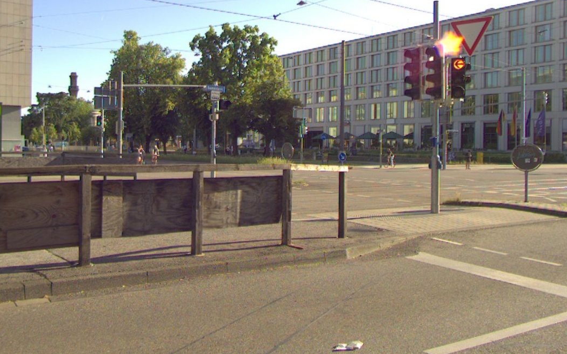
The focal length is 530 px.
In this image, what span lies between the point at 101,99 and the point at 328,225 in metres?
27.3

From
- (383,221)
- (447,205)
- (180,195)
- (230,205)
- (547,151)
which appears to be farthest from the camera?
(547,151)

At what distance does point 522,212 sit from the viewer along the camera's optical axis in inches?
481

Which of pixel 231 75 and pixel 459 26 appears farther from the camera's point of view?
pixel 231 75

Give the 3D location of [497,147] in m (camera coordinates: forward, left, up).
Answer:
(79.55, -28.93, 4.04)

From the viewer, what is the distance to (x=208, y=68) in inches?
2601

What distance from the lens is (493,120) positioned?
8376cm

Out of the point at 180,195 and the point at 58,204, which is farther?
the point at 180,195

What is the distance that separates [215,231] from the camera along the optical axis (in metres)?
8.10

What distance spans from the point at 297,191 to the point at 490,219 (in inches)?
261

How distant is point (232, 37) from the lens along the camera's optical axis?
65109 mm

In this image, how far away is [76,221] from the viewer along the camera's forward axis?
5.44 metres

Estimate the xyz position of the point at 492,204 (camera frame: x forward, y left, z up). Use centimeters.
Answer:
(1319, -465, -58)

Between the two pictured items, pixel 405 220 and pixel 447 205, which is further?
pixel 447 205

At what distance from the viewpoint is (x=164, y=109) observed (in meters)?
77.3

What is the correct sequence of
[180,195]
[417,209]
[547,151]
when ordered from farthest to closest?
1. [547,151]
2. [417,209]
3. [180,195]

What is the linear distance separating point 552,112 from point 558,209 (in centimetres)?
7828

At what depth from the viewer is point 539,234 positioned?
32.4 feet

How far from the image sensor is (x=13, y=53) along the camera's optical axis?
35381mm

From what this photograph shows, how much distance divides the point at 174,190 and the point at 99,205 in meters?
0.95

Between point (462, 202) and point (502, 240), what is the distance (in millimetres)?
4582

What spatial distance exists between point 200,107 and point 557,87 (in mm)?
51583

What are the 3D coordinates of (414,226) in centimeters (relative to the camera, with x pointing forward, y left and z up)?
(971, -218, -80)
